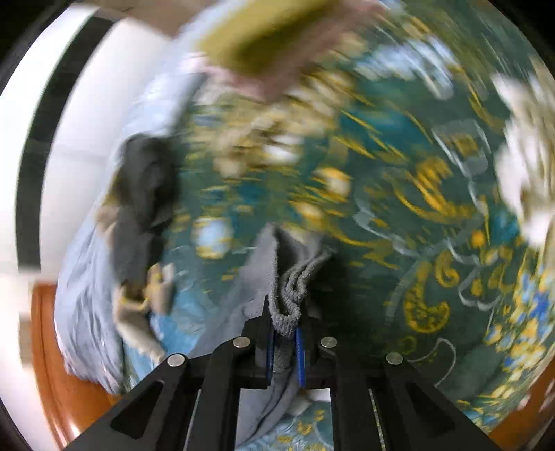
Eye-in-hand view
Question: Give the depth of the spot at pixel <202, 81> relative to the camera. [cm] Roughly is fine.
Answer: From the viewpoint of this photo, the spot at pixel <202, 81> is 38 cm away.

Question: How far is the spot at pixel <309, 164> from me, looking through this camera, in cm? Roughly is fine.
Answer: The range from the camera to the spot at pixel <309, 164> is 23 cm.

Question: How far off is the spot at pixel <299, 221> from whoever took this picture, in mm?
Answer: The spot at pixel <299, 221> appears at a camera distance of 229 mm.

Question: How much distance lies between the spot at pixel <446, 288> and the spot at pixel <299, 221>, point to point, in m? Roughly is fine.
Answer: Taking depth into account, the spot at pixel <446, 288> and the spot at pixel <299, 221> are 0.16 m apart.

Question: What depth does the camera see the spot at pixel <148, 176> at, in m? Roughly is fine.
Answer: The spot at pixel <148, 176> lies at roughly 0.33 m from the camera.

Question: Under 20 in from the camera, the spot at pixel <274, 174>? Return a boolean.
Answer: True

